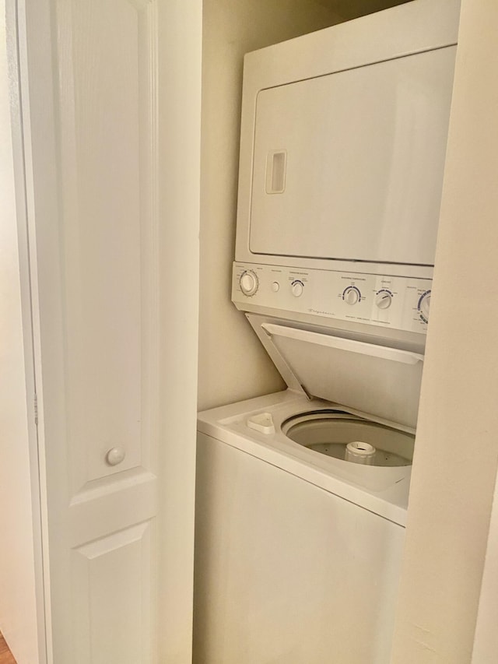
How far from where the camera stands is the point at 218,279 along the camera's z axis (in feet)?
5.62

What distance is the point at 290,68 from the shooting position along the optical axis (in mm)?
1433

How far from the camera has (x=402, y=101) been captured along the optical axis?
1197mm

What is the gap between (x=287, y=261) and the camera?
1.51 m

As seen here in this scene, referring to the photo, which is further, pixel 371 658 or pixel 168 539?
pixel 168 539

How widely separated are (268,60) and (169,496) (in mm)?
1340

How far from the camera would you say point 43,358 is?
1.02 m

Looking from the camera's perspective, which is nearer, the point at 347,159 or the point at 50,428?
the point at 50,428

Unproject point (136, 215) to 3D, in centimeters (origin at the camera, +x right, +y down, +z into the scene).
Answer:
(-26, -27, 113)

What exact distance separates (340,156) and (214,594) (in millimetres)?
1434

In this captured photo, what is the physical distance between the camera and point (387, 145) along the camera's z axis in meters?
1.24

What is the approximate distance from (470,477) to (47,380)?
835 mm

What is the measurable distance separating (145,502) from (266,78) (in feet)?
4.29

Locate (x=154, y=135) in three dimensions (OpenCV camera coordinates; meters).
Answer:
(-0.22, -0.46, 1.13)

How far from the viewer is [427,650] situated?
0.84 m

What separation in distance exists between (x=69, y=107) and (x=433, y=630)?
1.20m

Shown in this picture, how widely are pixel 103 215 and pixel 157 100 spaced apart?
308 mm

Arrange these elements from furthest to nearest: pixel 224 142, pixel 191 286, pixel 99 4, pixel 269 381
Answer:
pixel 269 381, pixel 224 142, pixel 191 286, pixel 99 4

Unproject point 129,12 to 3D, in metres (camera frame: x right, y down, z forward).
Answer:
(-0.26, -0.69, 1.04)

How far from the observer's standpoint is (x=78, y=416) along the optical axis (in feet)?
3.61

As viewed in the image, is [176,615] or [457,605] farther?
[176,615]

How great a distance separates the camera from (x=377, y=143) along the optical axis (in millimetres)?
1257

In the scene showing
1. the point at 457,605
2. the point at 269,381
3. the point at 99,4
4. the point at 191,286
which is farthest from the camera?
the point at 269,381
